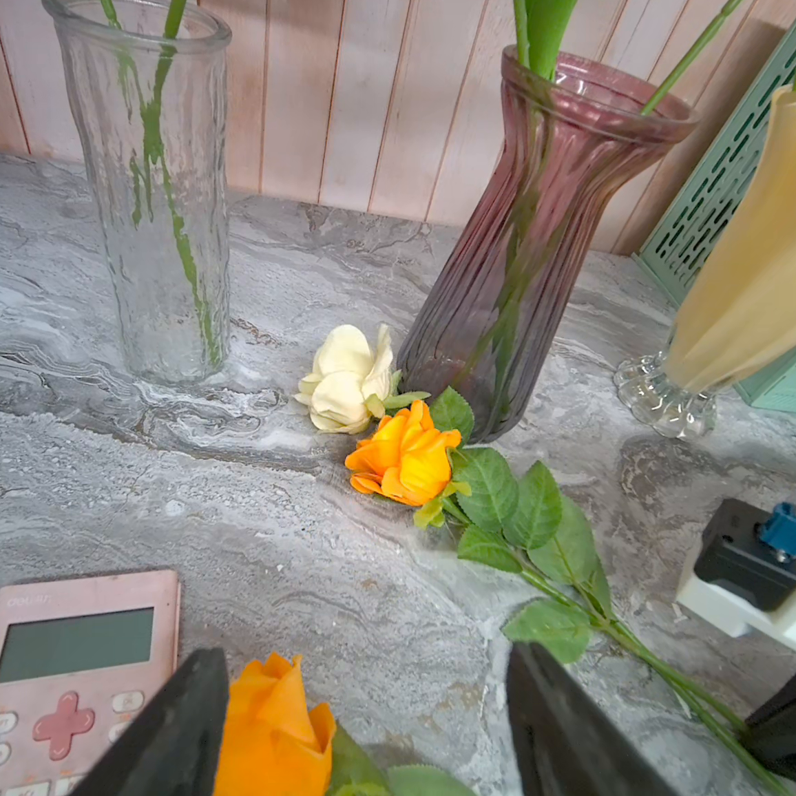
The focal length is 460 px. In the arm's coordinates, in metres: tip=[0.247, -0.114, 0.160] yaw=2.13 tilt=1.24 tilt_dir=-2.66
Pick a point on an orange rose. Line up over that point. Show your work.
Orange rose: at (399, 462)
Spot straight below the gripper: (311, 749)
Gap right in the image ≈ 0.042 m
Gap up in the image ≈ 0.131 m
Image right, in the arm's axes = (cos(yaw), sin(yaw)) = (cos(2.13), sin(2.13)) = (-0.531, 0.848)
Image up, in the arm's axes = (-sin(yaw), cos(yaw)) = (-0.848, -0.531)
Move = gap right × image right + gap up × image up = 0.042 × (-0.531, 0.848) + 0.131 × (-0.848, -0.531) = (-0.133, -0.034) m
New position = tip + move = (0.247, -0.114) + (-0.133, -0.034) = (0.114, -0.148) m
Distance to move = √((-0.133)² + (-0.034)²) = 0.137 m
Already lined up (within 0.02 m)? 0.137 ≥ 0.02, so no
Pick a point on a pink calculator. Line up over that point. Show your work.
Pink calculator: at (77, 657)
Spot straight below the gripper: (311, 749)
Gap right in the image ≈ -0.100 m
Gap up in the image ≈ 0.034 m
Image right, in the arm's axes = (cos(yaw), sin(yaw)) = (cos(2.13), sin(2.13)) = (-0.531, 0.848)
Image up, in the arm's axes = (-sin(yaw), cos(yaw)) = (-0.848, -0.531)
Move = gap right × image right + gap up × image up = -0.100 × (-0.531, 0.848) + 0.034 × (-0.848, -0.531) = (0.024, -0.103) m
New position = tip + move = (0.247, -0.114) + (0.024, -0.103) = (0.271, -0.217) m
Distance to move = √(0.024² + (-0.103)²) = 0.106 m
Already lined up (within 0.02 m)? 0.106 ≥ 0.02, so no
